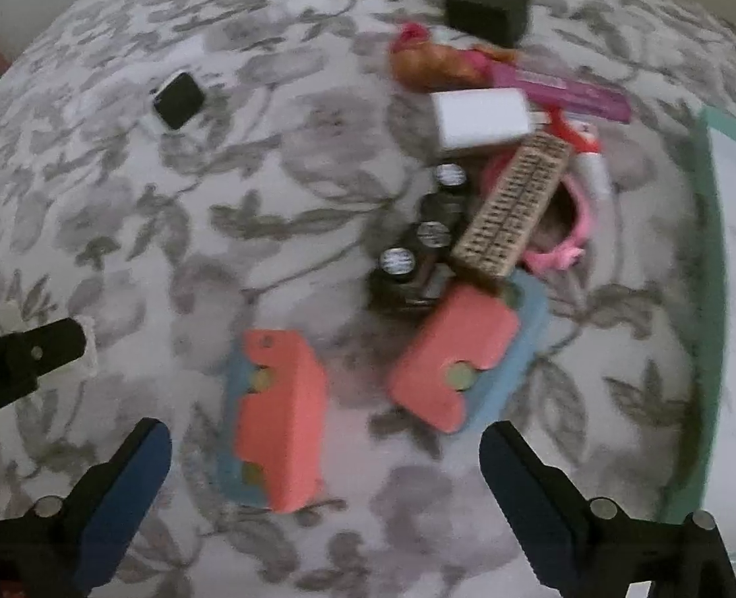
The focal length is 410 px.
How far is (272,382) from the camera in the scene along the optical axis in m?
0.149

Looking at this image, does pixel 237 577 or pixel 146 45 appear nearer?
pixel 237 577

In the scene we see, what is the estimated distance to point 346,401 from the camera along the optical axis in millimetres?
163

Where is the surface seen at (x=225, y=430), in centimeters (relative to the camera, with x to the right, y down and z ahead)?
(-5.6, 5.3, 14.8)

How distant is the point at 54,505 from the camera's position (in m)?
0.057

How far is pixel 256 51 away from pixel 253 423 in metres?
0.266

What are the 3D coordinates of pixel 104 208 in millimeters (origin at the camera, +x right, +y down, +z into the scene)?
(-173, -62, 224)

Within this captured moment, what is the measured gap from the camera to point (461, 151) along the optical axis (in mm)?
176

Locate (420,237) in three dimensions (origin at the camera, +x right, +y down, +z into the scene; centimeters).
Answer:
(2.0, -2.3, 15.2)

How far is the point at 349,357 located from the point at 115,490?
11.2 centimetres

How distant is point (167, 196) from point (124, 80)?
0.176 m

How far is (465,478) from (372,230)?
0.117 metres

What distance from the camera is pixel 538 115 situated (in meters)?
0.172

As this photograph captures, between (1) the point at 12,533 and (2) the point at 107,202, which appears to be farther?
(2) the point at 107,202

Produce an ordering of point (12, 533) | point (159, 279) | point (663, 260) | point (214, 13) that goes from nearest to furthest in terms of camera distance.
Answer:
point (12, 533) → point (663, 260) → point (159, 279) → point (214, 13)

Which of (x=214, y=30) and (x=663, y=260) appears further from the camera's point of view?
(x=214, y=30)

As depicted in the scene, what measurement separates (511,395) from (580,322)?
0.151ft

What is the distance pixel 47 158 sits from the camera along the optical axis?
0.263 m

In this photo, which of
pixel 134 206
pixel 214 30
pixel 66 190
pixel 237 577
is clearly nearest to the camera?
pixel 237 577

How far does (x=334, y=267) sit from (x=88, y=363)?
0.434 feet

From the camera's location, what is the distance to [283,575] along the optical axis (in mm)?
138

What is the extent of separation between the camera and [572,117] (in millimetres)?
179

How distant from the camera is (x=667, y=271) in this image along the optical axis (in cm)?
16.3
